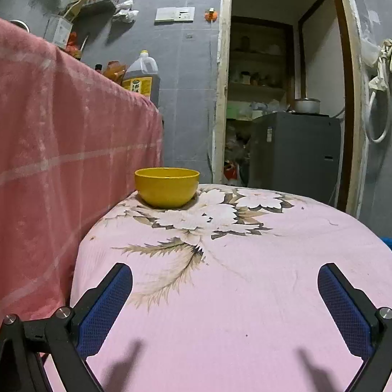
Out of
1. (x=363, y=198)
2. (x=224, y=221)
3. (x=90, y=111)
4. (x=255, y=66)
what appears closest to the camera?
(x=90, y=111)

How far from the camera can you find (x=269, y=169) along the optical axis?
4.312 feet

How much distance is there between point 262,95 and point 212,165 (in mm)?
1571

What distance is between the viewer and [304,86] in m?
1.747

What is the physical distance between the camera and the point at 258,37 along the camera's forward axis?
6.038ft

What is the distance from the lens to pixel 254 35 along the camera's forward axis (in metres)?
1.844

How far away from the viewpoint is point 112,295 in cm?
9.2

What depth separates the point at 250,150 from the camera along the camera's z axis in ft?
5.531

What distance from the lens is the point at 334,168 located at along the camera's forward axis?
1.241 meters

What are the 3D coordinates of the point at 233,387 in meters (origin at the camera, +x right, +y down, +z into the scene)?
(0.017, 0.111, 0.091)

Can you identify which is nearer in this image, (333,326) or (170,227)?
(333,326)

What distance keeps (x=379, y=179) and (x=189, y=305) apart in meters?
1.160

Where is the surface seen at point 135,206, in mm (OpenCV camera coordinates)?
(-113, 19, 403)

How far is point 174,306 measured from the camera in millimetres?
164

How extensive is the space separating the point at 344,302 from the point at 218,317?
0.349 ft

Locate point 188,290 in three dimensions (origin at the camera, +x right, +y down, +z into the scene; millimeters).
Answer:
(-8, 84, 186)

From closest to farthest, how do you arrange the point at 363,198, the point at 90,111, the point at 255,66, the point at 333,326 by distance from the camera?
the point at 333,326 < the point at 90,111 < the point at 363,198 < the point at 255,66

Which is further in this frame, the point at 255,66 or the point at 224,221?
the point at 255,66

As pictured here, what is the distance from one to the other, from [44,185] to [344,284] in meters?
0.254

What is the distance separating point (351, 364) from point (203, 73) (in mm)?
962

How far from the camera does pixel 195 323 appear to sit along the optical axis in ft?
0.480

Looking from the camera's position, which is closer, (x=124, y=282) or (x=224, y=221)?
(x=124, y=282)

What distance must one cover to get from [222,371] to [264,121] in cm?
147.4
